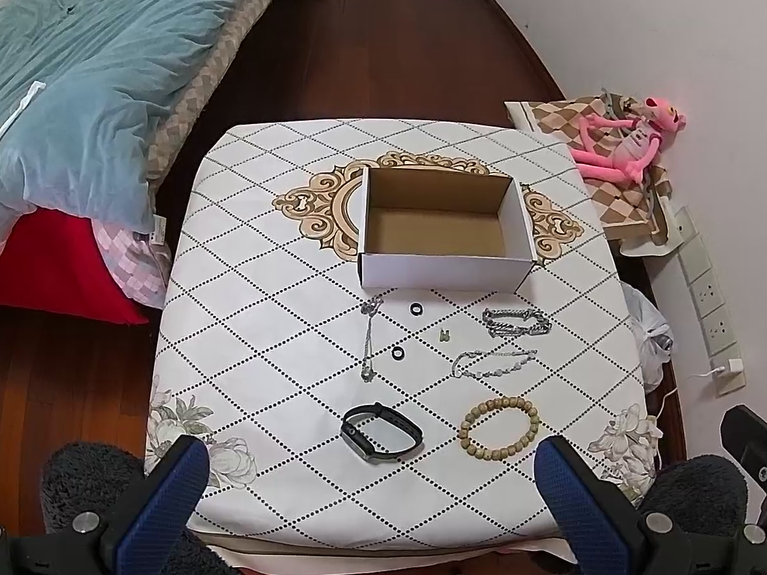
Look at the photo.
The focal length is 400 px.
Q: What width must the gripper clear to close on the black wristband at column 389, row 415, in centimetres?
A: 7.2
Q: The blue duvet at column 116, row 30 vs the box at column 432, row 229, which is nearer the lens?
A: box
Q: How far into the scene is the black wristband at column 389, row 415, counting from the camera, in centimetres?
A: 37.5
